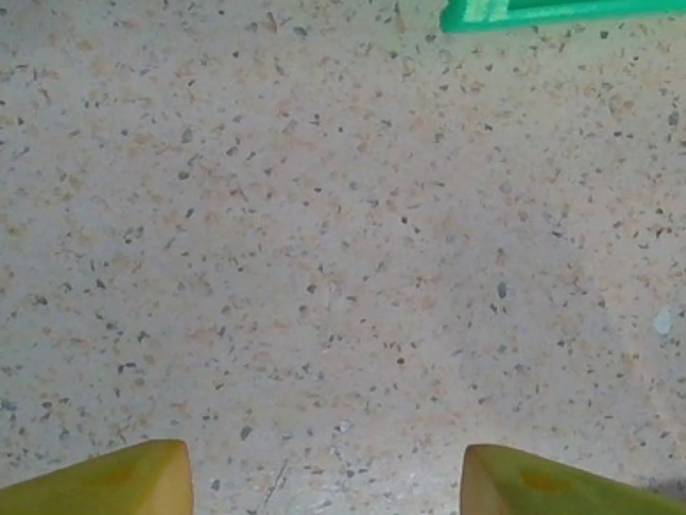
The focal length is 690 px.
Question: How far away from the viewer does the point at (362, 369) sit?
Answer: 22.2 centimetres.

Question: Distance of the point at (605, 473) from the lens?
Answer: 24.9 centimetres.

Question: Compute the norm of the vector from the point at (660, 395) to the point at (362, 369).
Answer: 11.1 centimetres.

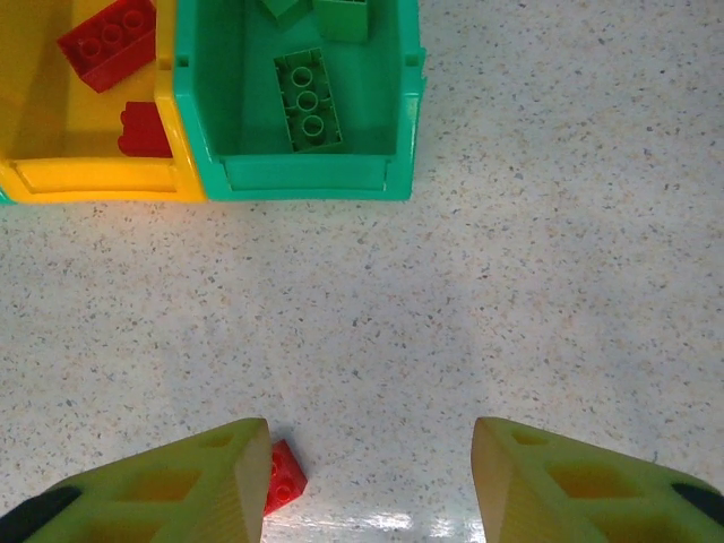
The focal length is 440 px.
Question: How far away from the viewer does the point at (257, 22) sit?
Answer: 29.7 centimetres.

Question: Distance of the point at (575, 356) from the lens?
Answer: 27.7 centimetres.

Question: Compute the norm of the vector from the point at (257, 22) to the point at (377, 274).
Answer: 18.9 centimetres.

